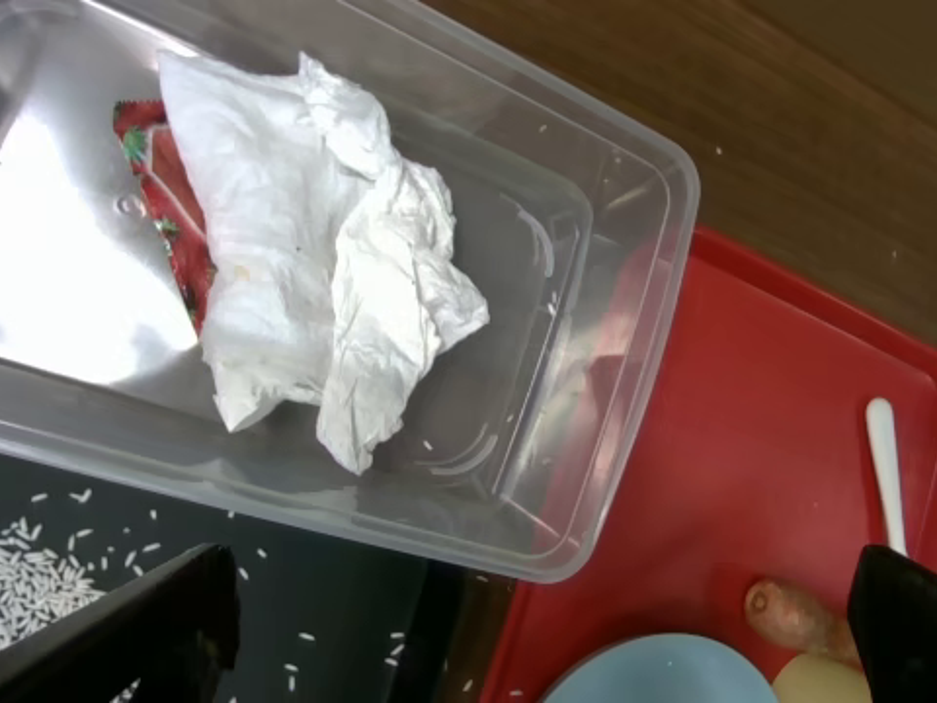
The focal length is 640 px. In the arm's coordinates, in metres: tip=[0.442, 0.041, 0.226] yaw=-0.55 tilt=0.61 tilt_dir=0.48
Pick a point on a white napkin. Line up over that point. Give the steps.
White napkin: pixel (344, 301)
Where the gripper would land: (386, 444)
Offset right in the picture: about -0.022 m
Offset up in the picture: about 0.066 m
Picture right, in the arm's axes = (cos(yaw), sin(yaw)) = (cos(-0.55), sin(-0.55)) = (0.853, -0.523)
Picture up, in the arm's axes = (-sin(yaw), cos(yaw)) = (0.523, 0.853)
Move = offset right * picture right + offset up * picture up = -0.022 * (0.853, -0.523) + 0.066 * (0.523, 0.853) = (0.016, 0.068) m
Goal = tip + move = (0.442, 0.041) + (0.016, 0.068) = (0.458, 0.109) m
Length of the move = sqrt(0.016^2 + 0.068^2) = 0.070 m
Lined up before moving (within 0.02 m)? 0.070 >= 0.02, so no
